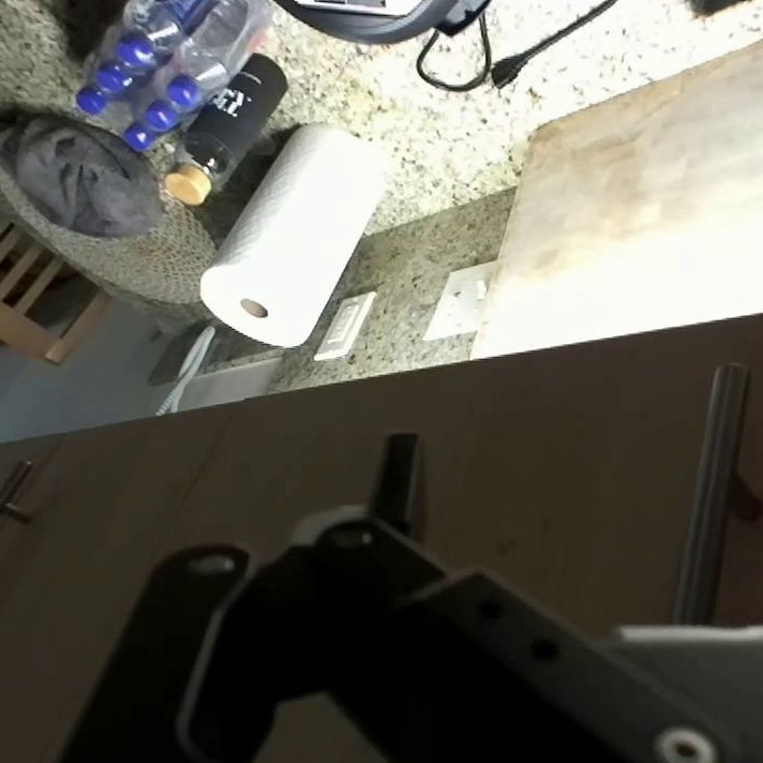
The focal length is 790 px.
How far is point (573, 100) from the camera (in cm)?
96.7
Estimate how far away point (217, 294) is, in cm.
103.8
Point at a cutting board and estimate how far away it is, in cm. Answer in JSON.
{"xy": [669, 232], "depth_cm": 78.0}
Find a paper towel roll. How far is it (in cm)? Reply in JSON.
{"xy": [269, 282], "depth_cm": 100.9}
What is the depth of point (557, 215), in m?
0.899
